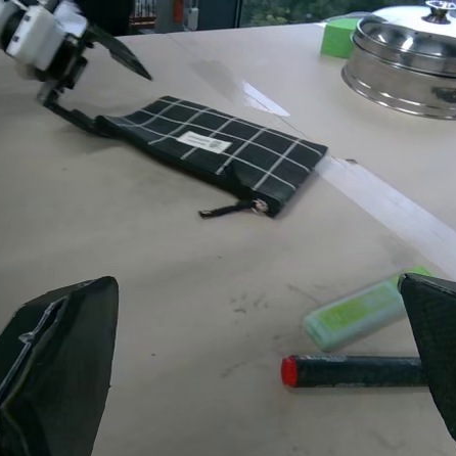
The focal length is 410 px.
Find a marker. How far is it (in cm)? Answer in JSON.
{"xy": [311, 370], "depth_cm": 21.7}
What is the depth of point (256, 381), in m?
0.224
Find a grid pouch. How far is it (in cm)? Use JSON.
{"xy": [256, 163], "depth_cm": 36.6}
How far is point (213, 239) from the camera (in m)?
0.305
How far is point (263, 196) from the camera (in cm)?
33.1
